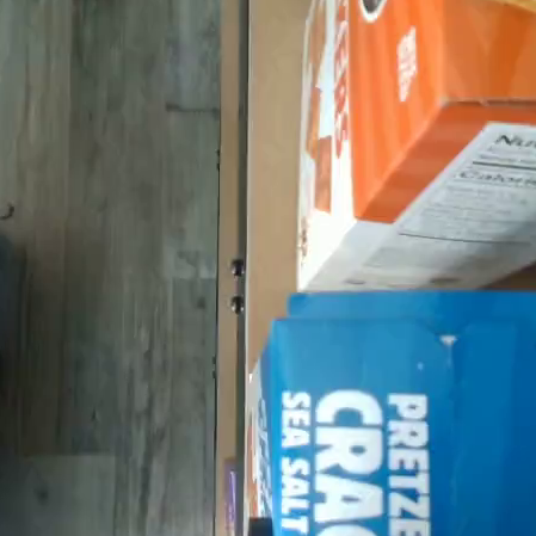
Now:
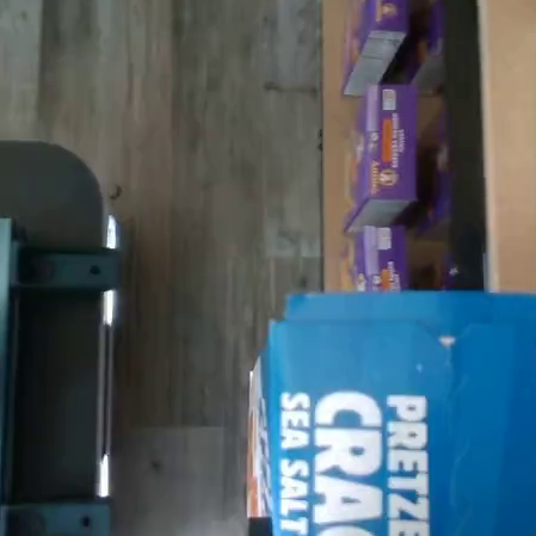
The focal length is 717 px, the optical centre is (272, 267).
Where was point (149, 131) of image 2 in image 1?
[46, 151]
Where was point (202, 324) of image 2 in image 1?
[96, 347]
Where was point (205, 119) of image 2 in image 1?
[104, 139]
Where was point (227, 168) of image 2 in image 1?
[125, 189]
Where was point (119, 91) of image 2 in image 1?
[16, 110]
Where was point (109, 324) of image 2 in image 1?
out of view
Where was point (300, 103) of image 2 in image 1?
[201, 124]
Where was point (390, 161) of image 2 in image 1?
hidden
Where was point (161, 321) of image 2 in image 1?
[53, 345]
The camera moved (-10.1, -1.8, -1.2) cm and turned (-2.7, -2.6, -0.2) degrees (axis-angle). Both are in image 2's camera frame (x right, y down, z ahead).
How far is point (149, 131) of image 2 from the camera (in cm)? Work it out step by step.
Match in image 1: (46, 151)
Lens distortion: small
Without the rotation = (46, 151) rotated by (2.7, 2.6, 0.2) degrees = (80, 117)
Parallax in x = 80 − 149 = -69 px
Pixels from centre = 80 − 272 = -192 px
Depth = (focal length × move right − pixels from centre × move ahead) ÷ parallax = (717 × (-10.1) − (-192) × (-1.2)) ÷ (-69) = (-7241.7 − 230.4) ÷ (-69) = -7472.1 ÷ (-69) = 108.3 cm
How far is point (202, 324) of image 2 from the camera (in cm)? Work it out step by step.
Match in image 1: (96, 347)
Lens distortion: small
Without the rotation = (96, 347) rotated by (2.7, 2.6, 0.2) degrees = (131, 312)
Parallax in x = 131 − 202 = -71 px
Pixels from centre = 131 − 272 = -141 px
Depth = (focal length × move right − pixels from centre × move ahead) ÷ parallax = (717 × (-10.1) − (-141) × (-1.2)) ÷ (-71) = (-7241.7 − 169.2) ÷ (-71) = -7410.9 ÷ (-71) = 104.4 cm
